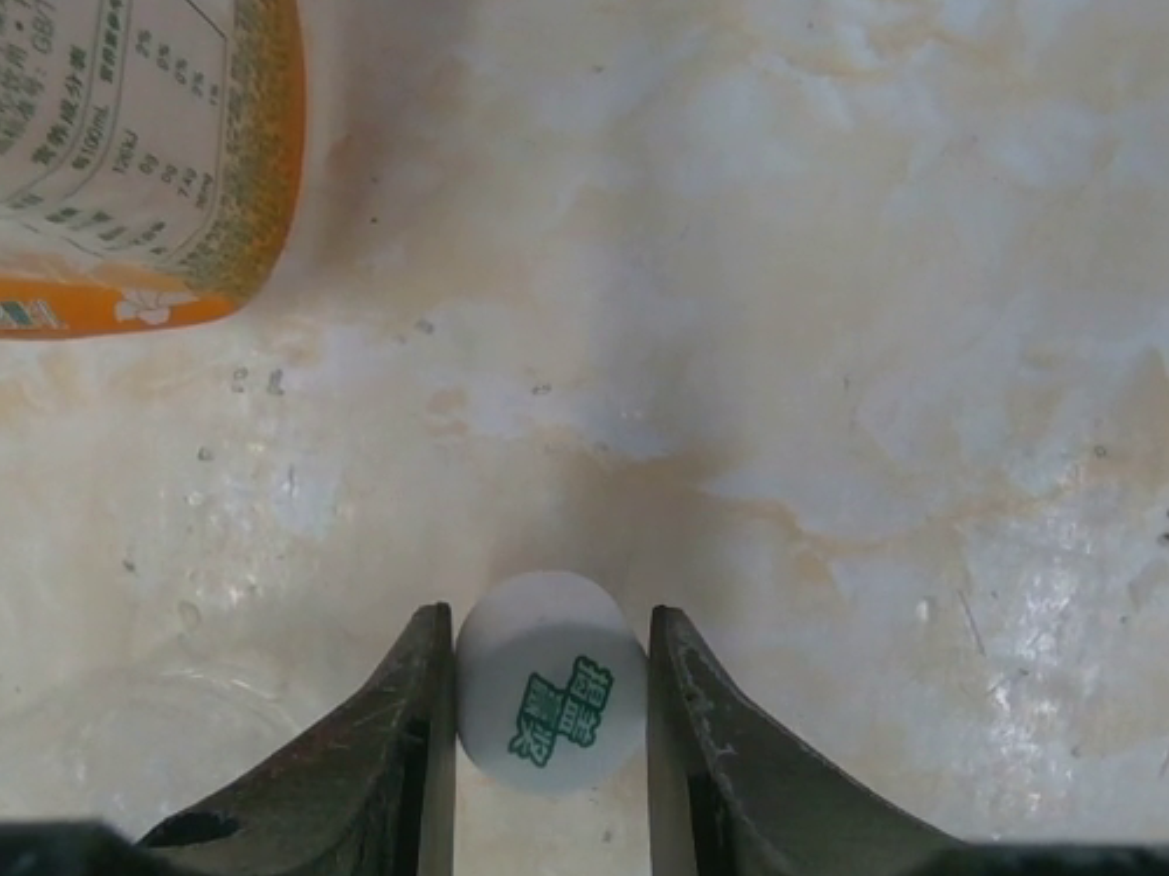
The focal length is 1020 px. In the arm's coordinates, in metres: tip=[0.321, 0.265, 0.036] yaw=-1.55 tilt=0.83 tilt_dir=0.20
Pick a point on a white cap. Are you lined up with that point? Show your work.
White cap: at (550, 655)
Going straight down, the gripper lands at: (562, 624)
Offset right in the image ≈ 0.001 m
Offset up in the image ≈ -0.001 m
Image right, in the arm's axes = (cos(yaw), sin(yaw)) = (cos(-1.55), sin(-1.55)) = (0.021, -1.000)
Image up, in the arm's axes = (-sin(yaw), cos(yaw)) = (1.000, 0.021)
Move = offset right × image right + offset up × image up = 0.001 × (0.021, -1.000) + (-0.001) × (1.000, 0.021) = (-0.001, -0.001) m
New position = tip + move = (0.321, 0.265) + (-0.001, -0.001) = (0.320, 0.264) m
Length of the move = √((-0.001)² + (-0.001)²) = 0.001 m
Lined up (within 0.02 m)? 0.001 < 0.02, so yes
